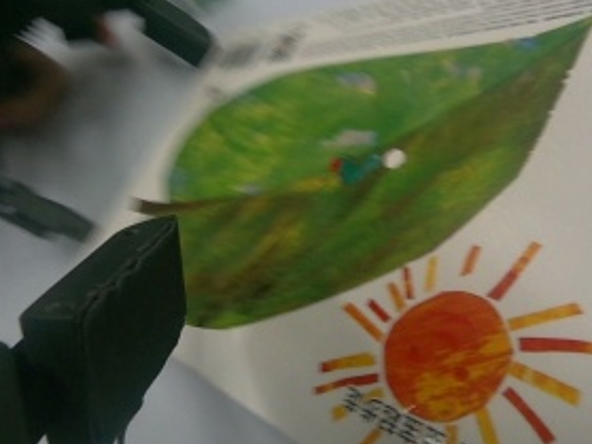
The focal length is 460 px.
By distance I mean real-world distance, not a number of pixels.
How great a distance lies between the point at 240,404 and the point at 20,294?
128mm

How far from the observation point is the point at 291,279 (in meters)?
0.15

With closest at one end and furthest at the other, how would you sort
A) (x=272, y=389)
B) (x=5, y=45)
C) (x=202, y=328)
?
(x=272, y=389) < (x=202, y=328) < (x=5, y=45)

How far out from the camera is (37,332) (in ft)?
0.22

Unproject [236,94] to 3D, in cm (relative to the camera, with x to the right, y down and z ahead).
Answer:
(-2.6, -5.7, 20.7)

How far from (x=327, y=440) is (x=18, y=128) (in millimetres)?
262

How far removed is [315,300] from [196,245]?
7.0 centimetres

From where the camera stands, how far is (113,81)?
0.27 m

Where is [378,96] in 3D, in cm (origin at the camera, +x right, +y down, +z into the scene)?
(3.1, -4.7, 17.0)

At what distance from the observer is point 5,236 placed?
24.0 cm

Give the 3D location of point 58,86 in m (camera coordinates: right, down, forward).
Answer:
(-0.137, -0.079, 0.276)

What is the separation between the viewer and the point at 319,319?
0.391 ft

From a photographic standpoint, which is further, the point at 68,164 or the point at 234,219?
the point at 68,164

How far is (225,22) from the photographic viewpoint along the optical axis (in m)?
0.25

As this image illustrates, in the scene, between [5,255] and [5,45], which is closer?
[5,45]

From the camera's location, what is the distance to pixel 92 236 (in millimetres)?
193

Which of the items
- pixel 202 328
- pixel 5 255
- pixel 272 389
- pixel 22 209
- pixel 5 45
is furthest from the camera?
pixel 5 255

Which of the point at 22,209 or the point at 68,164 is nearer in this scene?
the point at 22,209

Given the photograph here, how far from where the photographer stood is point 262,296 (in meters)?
0.16

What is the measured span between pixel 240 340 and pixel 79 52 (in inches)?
9.37

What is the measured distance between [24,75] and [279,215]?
7.22 inches

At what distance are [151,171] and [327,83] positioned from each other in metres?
0.09

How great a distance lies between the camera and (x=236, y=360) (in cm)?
15.1
